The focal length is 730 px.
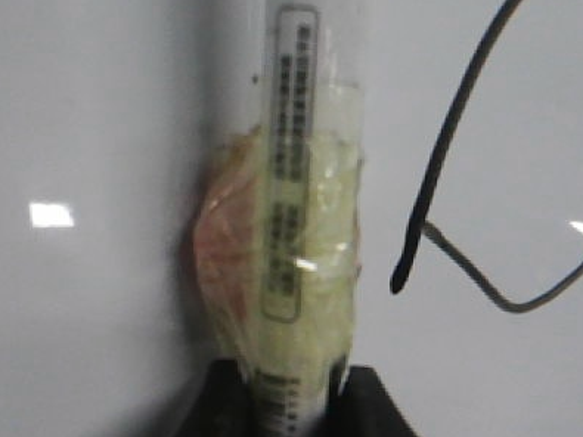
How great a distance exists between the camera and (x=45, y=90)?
0.355 feet

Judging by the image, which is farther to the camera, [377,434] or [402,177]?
[402,177]

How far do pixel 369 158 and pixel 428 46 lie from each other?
0.024 metres

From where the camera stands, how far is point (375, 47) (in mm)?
132

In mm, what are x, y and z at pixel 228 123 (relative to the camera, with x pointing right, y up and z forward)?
(-10, 16, 120)

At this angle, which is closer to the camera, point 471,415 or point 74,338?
point 74,338

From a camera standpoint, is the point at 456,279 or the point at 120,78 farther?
the point at 456,279

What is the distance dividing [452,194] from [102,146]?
6.7 centimetres

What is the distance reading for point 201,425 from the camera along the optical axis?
92mm

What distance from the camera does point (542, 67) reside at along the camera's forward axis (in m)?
0.145

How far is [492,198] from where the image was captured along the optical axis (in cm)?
14.5

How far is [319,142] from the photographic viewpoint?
101mm

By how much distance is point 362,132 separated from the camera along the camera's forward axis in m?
0.125

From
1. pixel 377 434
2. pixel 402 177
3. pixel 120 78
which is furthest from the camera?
pixel 402 177

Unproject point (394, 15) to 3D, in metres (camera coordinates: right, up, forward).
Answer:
(0.019, 0.037, 0.132)

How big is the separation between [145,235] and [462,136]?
0.064 metres

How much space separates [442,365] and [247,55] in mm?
72

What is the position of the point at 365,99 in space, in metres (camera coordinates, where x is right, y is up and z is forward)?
(0.013, 0.021, 0.130)

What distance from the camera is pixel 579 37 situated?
14.7cm

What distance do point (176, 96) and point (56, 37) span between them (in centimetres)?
1.9

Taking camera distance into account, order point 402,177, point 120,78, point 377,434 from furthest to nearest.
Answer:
point 402,177 > point 120,78 > point 377,434

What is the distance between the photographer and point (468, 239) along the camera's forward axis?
0.471 feet
